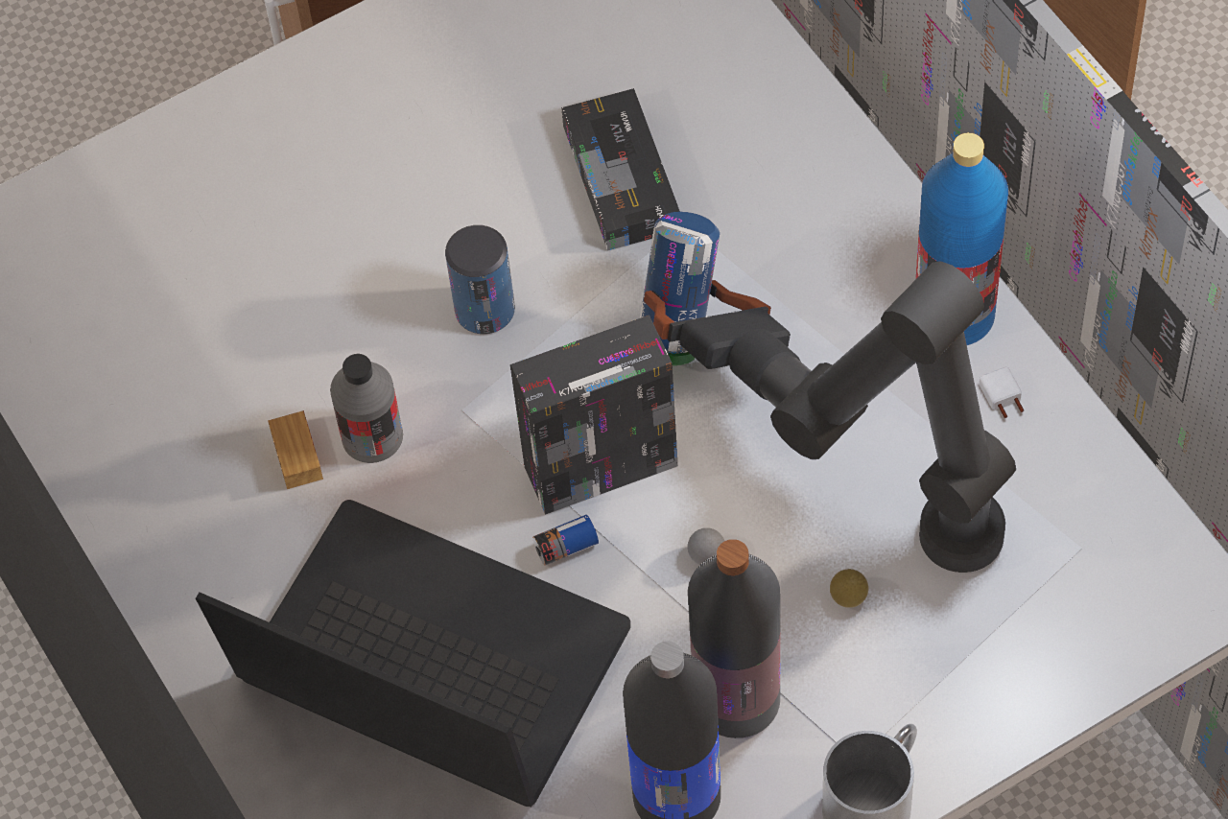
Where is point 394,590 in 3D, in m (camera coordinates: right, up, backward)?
(-0.226, -0.187, -3.285)

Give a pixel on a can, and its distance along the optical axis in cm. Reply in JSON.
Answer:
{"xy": [480, 279], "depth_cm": 335.6}

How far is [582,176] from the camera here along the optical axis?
11.604 feet

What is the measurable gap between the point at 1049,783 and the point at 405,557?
1.02m

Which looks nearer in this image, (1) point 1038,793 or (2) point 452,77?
(2) point 452,77

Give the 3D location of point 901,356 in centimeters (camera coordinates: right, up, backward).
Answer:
(27.3, 5.1, -302.3)

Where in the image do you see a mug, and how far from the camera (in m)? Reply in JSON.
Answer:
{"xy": [869, 776], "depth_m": 3.163}

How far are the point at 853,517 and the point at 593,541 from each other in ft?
0.90

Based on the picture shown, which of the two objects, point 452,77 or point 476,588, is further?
point 452,77

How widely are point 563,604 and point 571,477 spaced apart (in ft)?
0.43

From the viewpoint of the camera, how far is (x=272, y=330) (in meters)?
3.47

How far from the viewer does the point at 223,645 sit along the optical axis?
3.16 m

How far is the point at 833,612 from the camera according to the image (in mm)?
3261

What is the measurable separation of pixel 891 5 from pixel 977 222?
43.9 centimetres

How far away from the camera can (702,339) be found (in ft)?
10.66

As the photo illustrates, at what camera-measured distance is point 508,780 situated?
310.7 centimetres

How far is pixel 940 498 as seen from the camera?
317.9 cm

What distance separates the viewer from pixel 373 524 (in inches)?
130.94

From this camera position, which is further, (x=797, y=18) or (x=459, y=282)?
(x=797, y=18)
